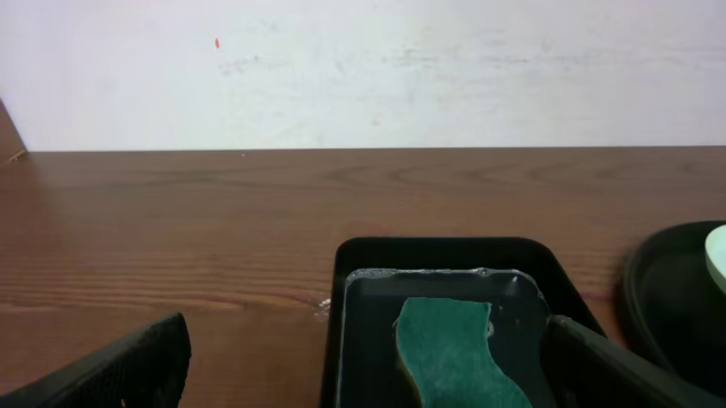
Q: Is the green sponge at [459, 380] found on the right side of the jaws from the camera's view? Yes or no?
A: yes
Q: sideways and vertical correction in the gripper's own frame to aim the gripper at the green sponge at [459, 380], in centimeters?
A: 6.0 cm to the right; 12.8 cm down
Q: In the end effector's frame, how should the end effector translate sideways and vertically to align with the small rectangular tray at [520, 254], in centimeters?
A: 14.1 cm to the right; 11.7 cm down
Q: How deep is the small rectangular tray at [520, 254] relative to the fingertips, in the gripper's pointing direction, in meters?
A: 0.212 m
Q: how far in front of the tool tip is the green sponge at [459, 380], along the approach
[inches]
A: 3.4 in
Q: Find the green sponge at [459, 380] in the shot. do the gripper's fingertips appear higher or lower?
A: higher
